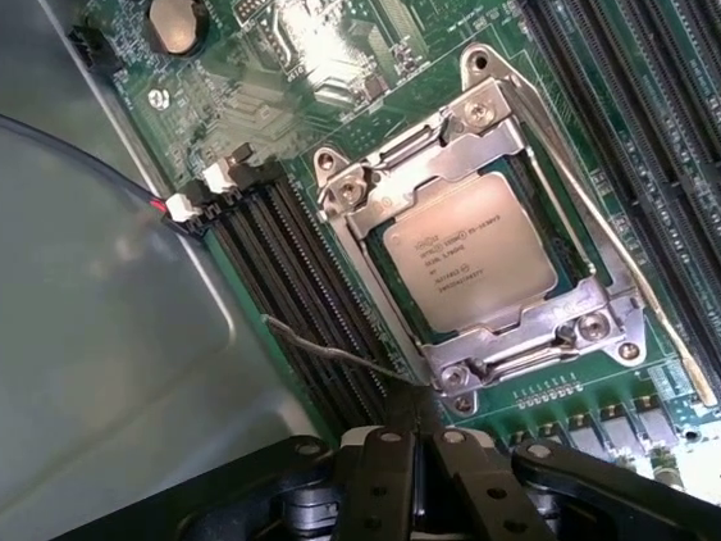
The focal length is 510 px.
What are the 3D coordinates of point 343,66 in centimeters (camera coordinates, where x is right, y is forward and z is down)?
(-0.5, 15.7, -6.4)

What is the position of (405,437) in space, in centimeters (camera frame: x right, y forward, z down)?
(1.0, 11.2, 3.7)

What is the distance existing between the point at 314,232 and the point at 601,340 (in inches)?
3.83

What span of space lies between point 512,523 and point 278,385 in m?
0.138

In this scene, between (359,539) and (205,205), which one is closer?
(359,539)

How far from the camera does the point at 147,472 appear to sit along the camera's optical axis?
146 millimetres

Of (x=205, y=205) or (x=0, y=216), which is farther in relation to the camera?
(x=205, y=205)

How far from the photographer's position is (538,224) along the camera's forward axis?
0.143 meters

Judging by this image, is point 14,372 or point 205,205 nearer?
point 14,372

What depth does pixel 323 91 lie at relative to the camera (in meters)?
0.162

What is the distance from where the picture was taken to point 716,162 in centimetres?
12.4

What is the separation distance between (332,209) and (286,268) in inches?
1.17

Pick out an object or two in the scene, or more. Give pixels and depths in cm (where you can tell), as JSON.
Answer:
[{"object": "motherboard", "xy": [347, 32], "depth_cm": 15.3}, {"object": "cpu", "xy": [471, 251], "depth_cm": 15.0}, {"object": "thin wire lever", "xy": [334, 353]}]

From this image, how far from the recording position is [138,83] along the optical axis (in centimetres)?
18.9

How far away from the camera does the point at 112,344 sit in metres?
0.154

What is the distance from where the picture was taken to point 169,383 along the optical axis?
16.4 centimetres

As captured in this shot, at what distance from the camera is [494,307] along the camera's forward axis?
153mm

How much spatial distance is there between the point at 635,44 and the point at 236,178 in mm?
118
